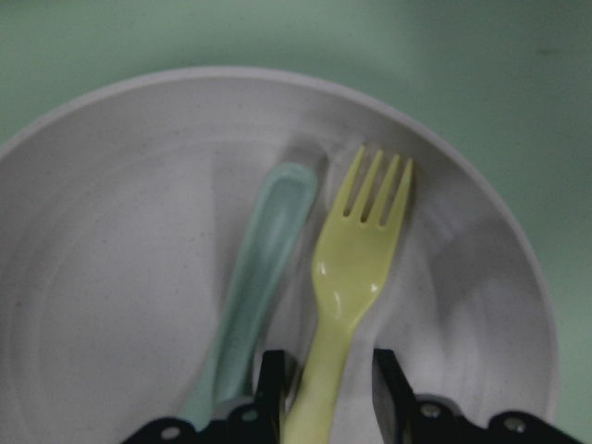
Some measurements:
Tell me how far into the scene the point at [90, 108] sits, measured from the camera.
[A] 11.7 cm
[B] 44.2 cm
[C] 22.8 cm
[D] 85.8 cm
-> [A]
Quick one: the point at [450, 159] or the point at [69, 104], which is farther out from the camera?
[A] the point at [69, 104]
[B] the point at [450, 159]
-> [B]
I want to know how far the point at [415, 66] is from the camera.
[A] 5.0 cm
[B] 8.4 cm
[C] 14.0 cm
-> [C]
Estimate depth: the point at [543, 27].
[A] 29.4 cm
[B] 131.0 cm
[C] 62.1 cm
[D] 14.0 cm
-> [D]
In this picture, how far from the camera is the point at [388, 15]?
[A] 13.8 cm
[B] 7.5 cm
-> [A]
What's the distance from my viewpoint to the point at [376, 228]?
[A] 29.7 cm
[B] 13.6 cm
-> [B]
